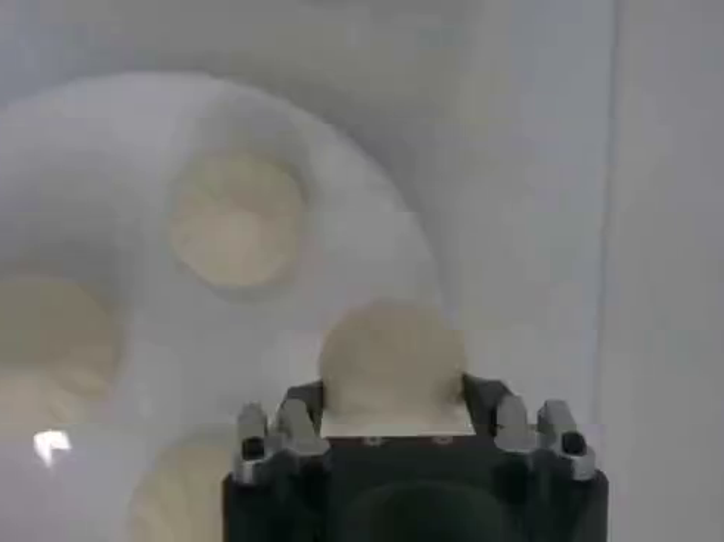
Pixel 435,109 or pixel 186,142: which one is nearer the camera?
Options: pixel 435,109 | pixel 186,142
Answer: pixel 186,142
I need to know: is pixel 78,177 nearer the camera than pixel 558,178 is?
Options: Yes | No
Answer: Yes
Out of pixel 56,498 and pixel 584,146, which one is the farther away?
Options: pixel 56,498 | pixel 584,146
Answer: pixel 584,146
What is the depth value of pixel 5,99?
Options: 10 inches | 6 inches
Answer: 10 inches
